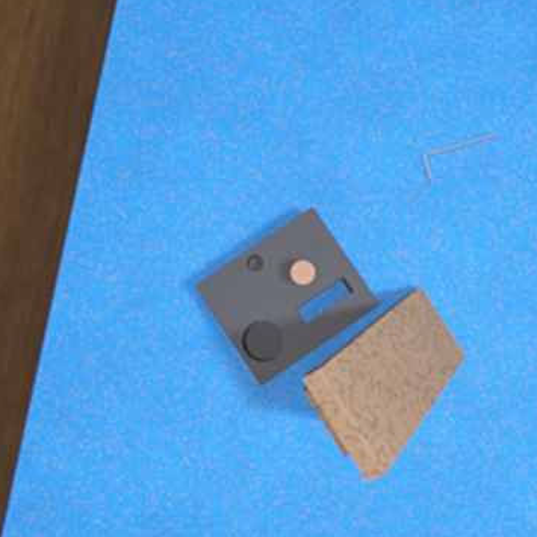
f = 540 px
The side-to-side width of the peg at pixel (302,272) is 0.021 m.
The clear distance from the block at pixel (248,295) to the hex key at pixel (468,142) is 0.112 m.
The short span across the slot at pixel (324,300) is 0.016 m.
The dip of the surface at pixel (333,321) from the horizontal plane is 0°.
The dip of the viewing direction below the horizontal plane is 83°.
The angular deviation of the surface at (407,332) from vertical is 36°.
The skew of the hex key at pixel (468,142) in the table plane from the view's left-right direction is 16°.
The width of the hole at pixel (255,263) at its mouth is 0.015 m.
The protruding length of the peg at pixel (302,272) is 0.022 m.
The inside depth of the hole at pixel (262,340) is 0.027 m.
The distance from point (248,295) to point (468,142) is 0.261 m.
